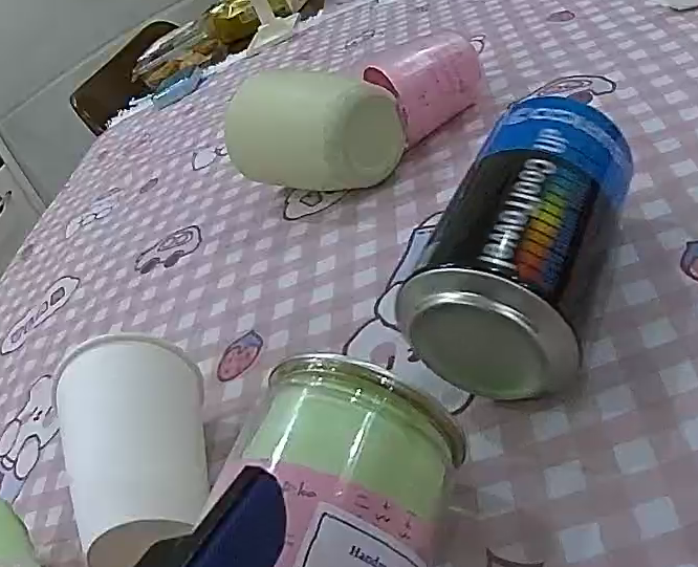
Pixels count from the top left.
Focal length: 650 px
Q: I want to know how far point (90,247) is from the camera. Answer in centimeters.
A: 56.9 cm
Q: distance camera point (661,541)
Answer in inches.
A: 6.4 in
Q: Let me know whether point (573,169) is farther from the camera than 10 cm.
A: yep
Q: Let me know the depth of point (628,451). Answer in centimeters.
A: 19.0 cm
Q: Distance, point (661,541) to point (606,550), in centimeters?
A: 1.7 cm
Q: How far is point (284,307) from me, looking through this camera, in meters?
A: 0.345 m
